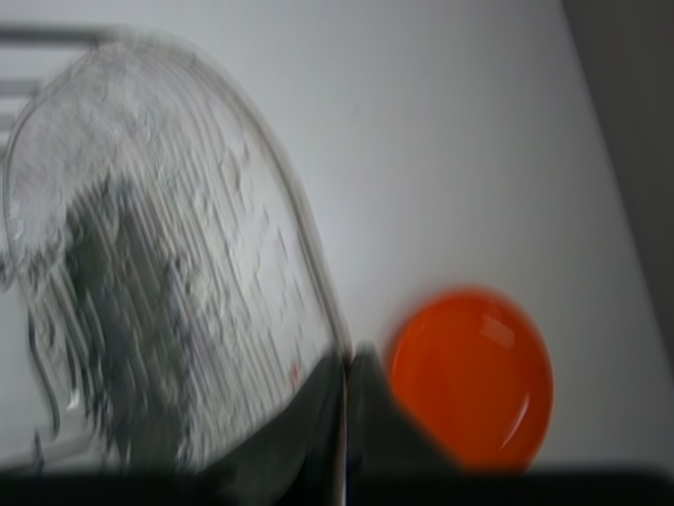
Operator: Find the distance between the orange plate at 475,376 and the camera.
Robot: 449 millimeters.
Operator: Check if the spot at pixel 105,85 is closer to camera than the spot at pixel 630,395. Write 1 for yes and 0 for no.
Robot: 1
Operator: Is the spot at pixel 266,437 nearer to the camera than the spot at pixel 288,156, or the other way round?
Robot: The spot at pixel 266,437.
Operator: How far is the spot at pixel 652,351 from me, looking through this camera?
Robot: 538 millimeters.
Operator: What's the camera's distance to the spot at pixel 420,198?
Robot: 469 millimeters.
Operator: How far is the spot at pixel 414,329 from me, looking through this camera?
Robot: 432 millimeters.
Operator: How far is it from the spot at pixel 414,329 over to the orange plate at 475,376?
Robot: 66 millimeters.
